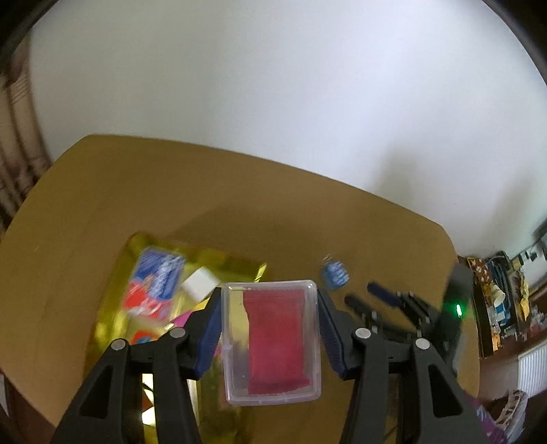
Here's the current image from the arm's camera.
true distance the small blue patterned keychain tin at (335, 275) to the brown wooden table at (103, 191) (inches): 18
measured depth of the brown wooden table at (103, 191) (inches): 12
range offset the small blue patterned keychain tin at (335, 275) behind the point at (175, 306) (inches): 3
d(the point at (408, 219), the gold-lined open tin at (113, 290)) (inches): 28
